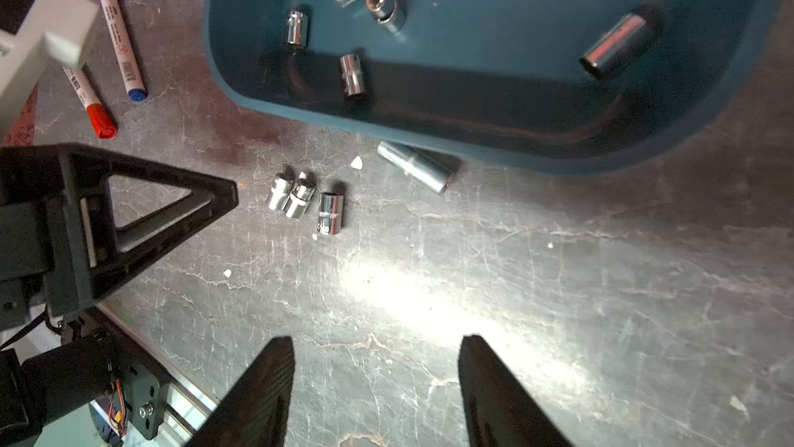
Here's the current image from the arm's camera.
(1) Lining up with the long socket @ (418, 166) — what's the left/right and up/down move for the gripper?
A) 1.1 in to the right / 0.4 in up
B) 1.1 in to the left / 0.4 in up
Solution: A)
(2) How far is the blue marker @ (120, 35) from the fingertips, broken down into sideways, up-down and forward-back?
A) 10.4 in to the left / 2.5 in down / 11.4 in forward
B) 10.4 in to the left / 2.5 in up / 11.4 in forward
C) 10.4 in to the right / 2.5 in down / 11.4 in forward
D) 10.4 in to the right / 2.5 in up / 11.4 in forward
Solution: B)
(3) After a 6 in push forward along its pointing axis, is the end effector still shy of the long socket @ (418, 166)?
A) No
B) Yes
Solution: A)
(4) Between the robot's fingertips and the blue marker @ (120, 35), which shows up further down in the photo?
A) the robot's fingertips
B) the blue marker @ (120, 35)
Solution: A)
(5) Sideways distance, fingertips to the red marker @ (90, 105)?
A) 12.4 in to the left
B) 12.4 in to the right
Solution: A)
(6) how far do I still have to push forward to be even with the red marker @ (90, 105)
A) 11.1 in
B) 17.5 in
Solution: A)
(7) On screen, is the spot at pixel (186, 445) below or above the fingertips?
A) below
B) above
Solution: A)
